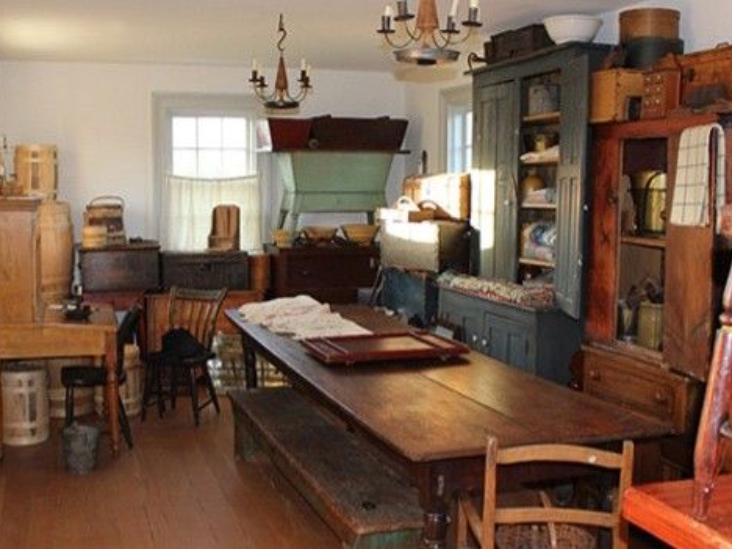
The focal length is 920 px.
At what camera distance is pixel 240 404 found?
5.00 metres

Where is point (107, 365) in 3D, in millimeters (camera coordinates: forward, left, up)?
(5332, 1516, -531)

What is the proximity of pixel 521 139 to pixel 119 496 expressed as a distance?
9.94 feet

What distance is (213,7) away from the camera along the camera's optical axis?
5154mm

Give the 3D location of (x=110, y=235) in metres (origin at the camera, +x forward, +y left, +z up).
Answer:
(7.07, 1.98, 0.30)

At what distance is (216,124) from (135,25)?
2139mm

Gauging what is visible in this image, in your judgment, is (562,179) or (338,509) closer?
(338,509)

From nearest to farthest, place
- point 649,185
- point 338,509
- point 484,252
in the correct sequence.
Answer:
point 338,509, point 649,185, point 484,252

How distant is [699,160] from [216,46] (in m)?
3.92

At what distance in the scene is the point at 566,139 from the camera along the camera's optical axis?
16.0ft

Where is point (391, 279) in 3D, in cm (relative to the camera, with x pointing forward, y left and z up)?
(690, -19, -4)

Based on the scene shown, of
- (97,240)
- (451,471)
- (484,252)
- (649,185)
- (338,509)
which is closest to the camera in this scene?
(451,471)

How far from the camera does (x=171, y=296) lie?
671 cm

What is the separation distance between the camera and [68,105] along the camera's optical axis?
293 inches

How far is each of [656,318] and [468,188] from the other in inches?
79.3

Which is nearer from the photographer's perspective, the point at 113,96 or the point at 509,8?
the point at 509,8

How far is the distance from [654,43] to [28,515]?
382 cm

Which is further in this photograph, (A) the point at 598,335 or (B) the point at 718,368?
(A) the point at 598,335

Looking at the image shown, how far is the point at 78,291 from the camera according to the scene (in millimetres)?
7033

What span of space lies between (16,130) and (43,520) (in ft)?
13.2

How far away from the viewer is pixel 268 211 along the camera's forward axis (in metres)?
8.01

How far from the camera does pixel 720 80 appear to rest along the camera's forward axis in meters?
3.99

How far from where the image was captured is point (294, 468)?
12.9 ft
